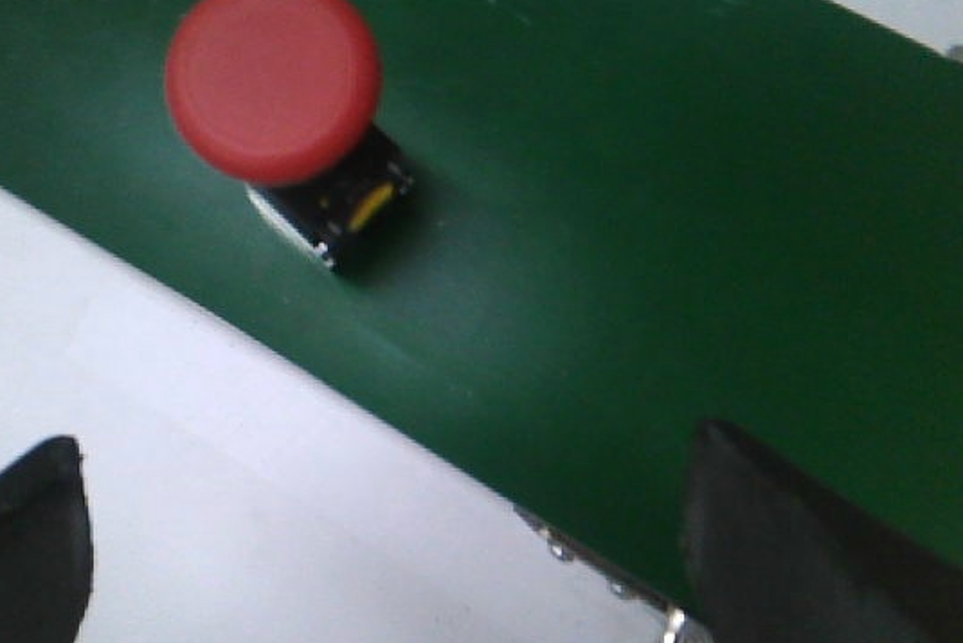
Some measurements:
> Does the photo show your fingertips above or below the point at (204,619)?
above
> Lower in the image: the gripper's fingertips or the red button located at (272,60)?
the gripper's fingertips
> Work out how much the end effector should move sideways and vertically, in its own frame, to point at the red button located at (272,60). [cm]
2.3 left and 4.8 up
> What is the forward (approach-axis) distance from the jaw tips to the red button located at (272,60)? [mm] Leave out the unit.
63
